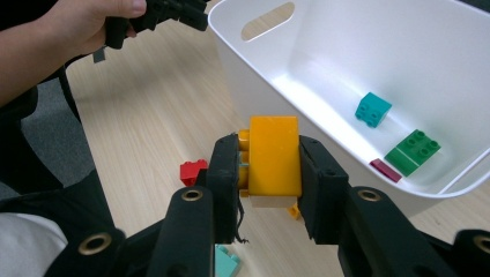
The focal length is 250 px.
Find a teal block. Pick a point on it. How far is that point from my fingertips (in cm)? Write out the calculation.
Where the fingertips would meet: pixel (264, 152), depth ~ 11.2 cm
Teal block: pixel (373, 107), depth ~ 30.1 cm
Ahead = object depth - fingertip depth = 30.1 - 11.2 = 18.9 cm
Right of the fingertips ~ 14.7 cm
Down from the fingertips ~ -4.3 cm
Straight-line distance = sqrt(ahead**2 + right**2 + down**2) = sqrt(18.9**2 + 14.7**2 + (-4.3)**2) = 24.3 cm
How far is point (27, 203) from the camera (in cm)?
37.7
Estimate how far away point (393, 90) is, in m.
0.316
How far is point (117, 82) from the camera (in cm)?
42.9
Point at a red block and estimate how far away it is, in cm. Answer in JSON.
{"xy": [191, 167], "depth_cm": 29.1}
